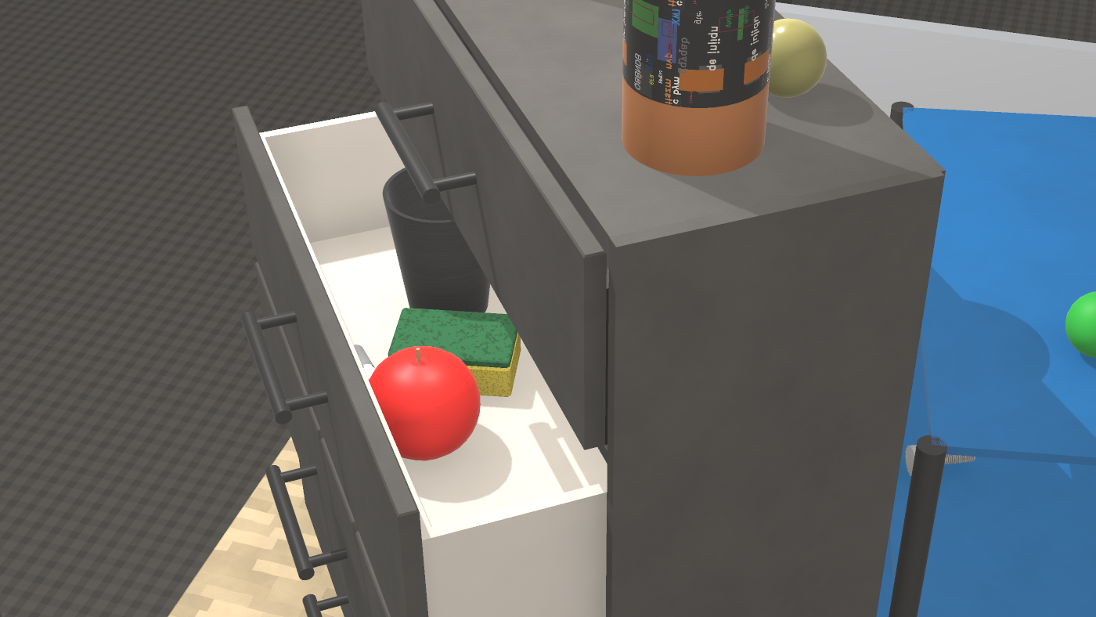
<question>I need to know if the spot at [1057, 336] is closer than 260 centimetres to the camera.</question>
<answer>Yes.</answer>
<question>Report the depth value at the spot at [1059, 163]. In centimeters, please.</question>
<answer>~122.1 centimetres.</answer>
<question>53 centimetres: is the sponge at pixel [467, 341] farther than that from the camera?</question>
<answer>Yes.</answer>
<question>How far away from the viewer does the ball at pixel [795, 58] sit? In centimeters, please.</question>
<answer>~86.3 centimetres.</answer>
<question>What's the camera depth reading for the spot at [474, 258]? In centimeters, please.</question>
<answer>~114.8 centimetres.</answer>
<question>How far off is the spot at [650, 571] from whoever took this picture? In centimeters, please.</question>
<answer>~92.3 centimetres.</answer>
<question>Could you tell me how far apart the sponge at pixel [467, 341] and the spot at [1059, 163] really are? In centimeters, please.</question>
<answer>~47.4 centimetres.</answer>
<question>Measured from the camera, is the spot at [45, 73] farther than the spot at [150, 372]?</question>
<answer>Yes.</answer>
